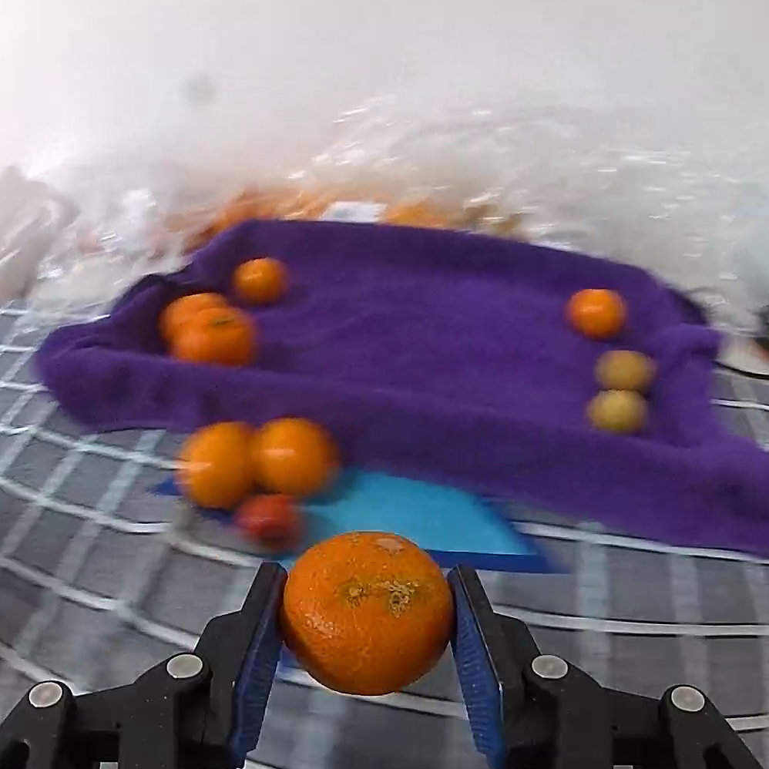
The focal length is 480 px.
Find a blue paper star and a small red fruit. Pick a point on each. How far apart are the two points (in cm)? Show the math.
Blue paper star: pixel (419, 521), depth ≈ 18.6 cm
Small red fruit: pixel (269, 521), depth ≈ 16.8 cm
Offset across the image ≈ 5.6 cm
Depth offset = 18.6 - 16.8 = 1.8 cm
Distance = sqrt(offset across the image^2 + depth offset^2) = sqrt(5.6^2 + 1.8^2) = 5.9 cm
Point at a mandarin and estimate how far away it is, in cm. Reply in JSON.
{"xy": [367, 615], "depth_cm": 9.3}
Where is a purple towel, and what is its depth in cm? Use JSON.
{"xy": [435, 363], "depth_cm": 25.2}
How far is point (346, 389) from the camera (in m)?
0.187
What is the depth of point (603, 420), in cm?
20.2
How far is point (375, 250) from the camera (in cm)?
33.1
